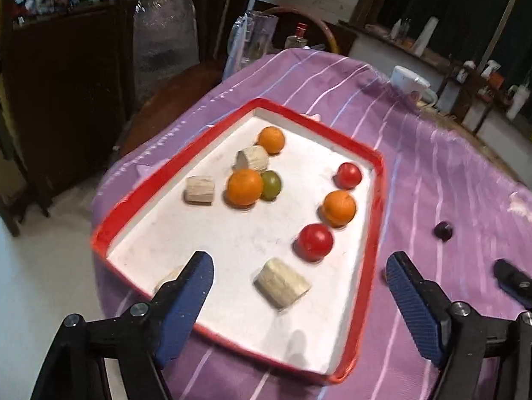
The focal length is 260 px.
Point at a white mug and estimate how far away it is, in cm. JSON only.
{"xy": [404, 79], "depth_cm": 57.4}
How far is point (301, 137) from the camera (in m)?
0.38
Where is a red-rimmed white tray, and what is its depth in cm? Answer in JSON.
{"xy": [150, 234], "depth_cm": 19.7}
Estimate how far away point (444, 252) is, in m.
0.30
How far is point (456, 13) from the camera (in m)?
1.25
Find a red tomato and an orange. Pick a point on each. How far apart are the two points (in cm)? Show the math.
Red tomato: at (314, 241), depth ≈ 21.9 cm
Orange: at (245, 183), depth ≈ 23.8 cm
Difference in the image plane ≈ 7.9 cm
Depth difference = 23.8 − 21.9 = 1.9 cm
Total distance = √(difference in the image plane² + depth difference²) = √(7.9² + 1.9²) = 8.1 cm
